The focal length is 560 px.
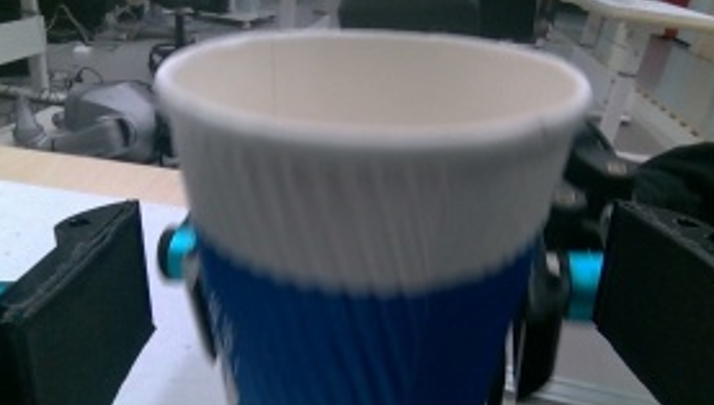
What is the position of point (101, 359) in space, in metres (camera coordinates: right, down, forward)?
(-0.038, 0.023, 0.080)

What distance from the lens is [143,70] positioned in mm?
3077

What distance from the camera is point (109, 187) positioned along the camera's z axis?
20.05 inches

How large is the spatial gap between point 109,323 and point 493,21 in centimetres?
14.0

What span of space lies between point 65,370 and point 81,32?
13.127 ft

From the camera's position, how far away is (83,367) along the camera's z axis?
0.075 m

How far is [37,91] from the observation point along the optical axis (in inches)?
94.59

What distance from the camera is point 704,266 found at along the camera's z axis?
0.254ft

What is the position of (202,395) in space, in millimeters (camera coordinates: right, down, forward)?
(-85, 106, 298)

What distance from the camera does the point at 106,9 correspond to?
3.805m

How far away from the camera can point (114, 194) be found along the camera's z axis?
0.494m

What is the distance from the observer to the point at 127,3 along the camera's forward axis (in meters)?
3.918

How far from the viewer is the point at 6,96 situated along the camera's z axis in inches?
92.22

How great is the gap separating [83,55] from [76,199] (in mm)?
2815

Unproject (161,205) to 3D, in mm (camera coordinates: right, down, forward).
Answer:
(-174, 2, 486)

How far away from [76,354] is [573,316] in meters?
0.096
